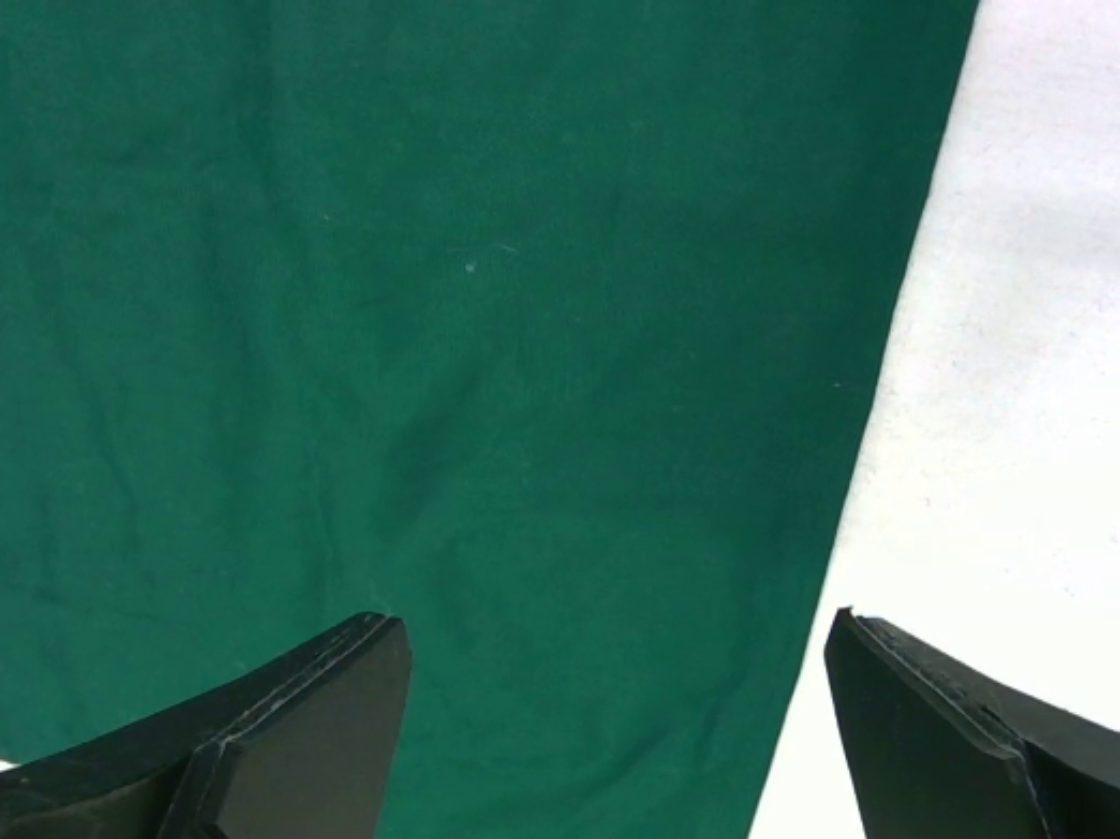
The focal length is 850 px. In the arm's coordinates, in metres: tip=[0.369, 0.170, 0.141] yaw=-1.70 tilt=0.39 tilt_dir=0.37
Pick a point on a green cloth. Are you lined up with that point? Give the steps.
Green cloth: pixel (466, 320)
Spot straight below the gripper: (688, 363)
Error right in the image ≈ -0.071 m
Error up in the image ≈ 0.010 m
Image right, in the arm's axes = (cos(yaw), sin(yaw)) = (cos(-1.70), sin(-1.70)) = (-0.129, -0.992)
Image up, in the arm's axes = (-sin(yaw), cos(yaw)) = (0.992, -0.129)
Move = error right * image right + error up * image up = -0.071 * (-0.129, -0.992) + 0.010 * (0.992, -0.129) = (0.019, 0.069) m
Goal = tip + move = (0.369, 0.170) + (0.019, 0.069) = (0.388, 0.239) m
Distance to move = sqrt(0.019^2 + 0.069^2) = 0.072 m
Lined up (within 0.02 m)? 0.072 >= 0.02, so no
